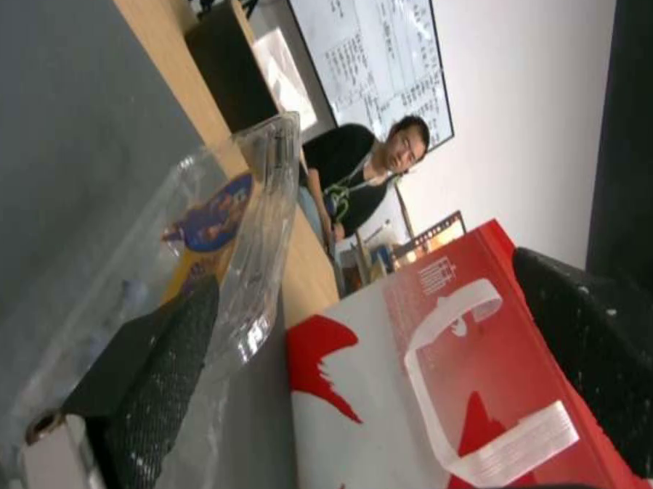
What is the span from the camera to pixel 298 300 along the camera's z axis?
57.7cm

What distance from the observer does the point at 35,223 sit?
195 millimetres

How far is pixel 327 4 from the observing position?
2.206 meters

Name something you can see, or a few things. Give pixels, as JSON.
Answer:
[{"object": "clear lid", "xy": [232, 217]}]

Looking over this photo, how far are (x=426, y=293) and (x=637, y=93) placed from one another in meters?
3.550

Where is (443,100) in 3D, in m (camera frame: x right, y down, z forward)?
(0.916, -0.847, 2.762)

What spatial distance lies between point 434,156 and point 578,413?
9.555 ft

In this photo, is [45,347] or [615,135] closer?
[45,347]

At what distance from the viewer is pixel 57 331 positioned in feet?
0.609

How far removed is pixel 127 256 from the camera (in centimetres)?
24.6

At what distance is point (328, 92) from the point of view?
99.32 inches

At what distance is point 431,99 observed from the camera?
8.956ft

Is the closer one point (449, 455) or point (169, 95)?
point (449, 455)

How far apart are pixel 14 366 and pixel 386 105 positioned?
2.716 meters

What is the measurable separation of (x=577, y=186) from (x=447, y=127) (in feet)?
5.682

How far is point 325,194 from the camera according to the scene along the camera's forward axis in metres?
2.014

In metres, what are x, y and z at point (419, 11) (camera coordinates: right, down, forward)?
(0.624, -1.175, 2.360)

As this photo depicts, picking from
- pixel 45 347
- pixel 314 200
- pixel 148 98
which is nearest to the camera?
pixel 45 347
